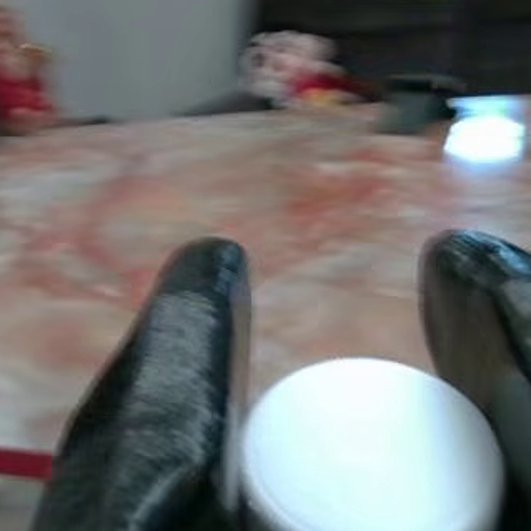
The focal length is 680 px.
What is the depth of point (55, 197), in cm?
77.3
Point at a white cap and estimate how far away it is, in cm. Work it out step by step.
Position in the image: (373, 465)
Endpoints: (245, 510), (498, 510)
Span in the image = 498 - 245 = 253 px
True span ≈ 2.3 cm
Distance from the camera = focal length × true span / span in the image = 680 × 2.3 / 253 = 6.2 cm
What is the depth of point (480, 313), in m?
0.074
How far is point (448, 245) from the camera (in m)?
0.089
